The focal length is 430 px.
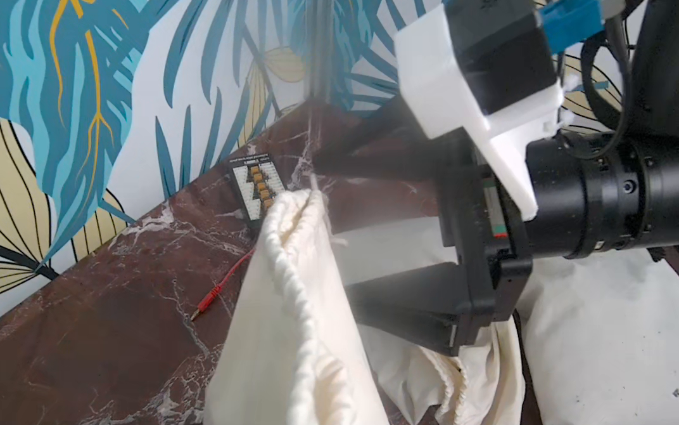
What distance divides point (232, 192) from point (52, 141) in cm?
22.4

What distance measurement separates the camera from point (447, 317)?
0.191 metres

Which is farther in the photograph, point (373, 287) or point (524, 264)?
point (373, 287)

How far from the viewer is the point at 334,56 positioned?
80.7 cm

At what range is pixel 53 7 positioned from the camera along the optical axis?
400mm

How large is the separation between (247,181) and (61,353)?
29.4cm

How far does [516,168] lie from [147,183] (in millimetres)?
502

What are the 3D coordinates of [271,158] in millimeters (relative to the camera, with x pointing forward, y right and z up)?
(637, -103, 73)

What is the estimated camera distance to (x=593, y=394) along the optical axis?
35.8 centimetres

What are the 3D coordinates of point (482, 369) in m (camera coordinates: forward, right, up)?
(0.379, 0.127, -0.133)

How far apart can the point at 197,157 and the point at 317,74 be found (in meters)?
0.300

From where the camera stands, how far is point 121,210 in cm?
53.9

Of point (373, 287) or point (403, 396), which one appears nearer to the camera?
point (373, 287)

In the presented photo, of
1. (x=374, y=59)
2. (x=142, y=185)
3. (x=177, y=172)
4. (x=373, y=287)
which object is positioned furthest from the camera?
(x=374, y=59)

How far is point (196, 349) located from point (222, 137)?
0.348 metres

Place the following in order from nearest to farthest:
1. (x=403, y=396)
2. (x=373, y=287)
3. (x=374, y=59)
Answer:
(x=373, y=287) < (x=403, y=396) < (x=374, y=59)

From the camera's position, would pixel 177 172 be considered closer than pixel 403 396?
No

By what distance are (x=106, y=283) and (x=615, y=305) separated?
522 millimetres

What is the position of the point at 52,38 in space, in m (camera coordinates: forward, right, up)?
(0.408, -0.274, 0.153)

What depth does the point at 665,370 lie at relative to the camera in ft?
1.185

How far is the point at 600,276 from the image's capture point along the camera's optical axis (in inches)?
16.41

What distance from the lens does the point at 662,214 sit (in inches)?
8.09

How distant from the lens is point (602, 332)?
382mm
